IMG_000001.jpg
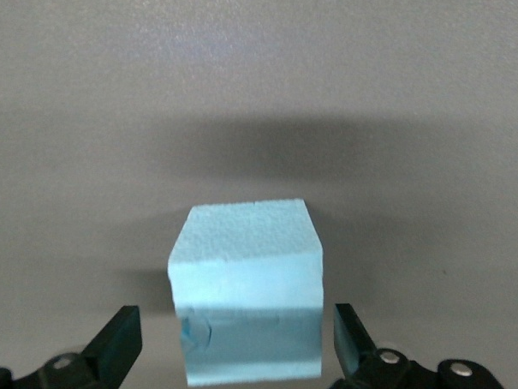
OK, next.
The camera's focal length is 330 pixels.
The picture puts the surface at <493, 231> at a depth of 0.183 metres.
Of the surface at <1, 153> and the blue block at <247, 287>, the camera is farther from the surface at <1, 153>.
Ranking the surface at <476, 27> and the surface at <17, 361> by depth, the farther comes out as the surface at <17, 361>.
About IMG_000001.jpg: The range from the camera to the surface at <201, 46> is 0.151 metres.
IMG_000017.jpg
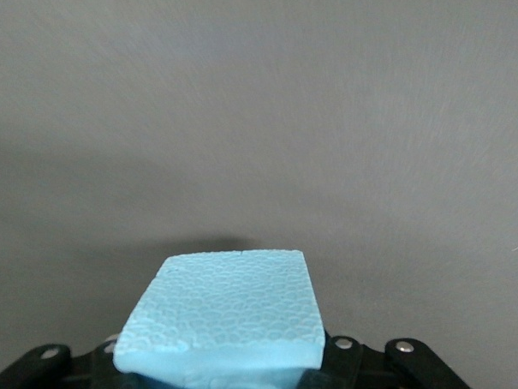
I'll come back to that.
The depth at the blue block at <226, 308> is 0.108 metres.
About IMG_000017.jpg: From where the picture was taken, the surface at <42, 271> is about 0.176 metres away.
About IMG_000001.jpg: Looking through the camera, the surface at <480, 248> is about 0.186 metres away.
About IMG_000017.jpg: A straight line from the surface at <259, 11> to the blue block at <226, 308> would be 0.137 metres long.
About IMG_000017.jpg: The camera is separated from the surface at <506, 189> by 0.184 metres.
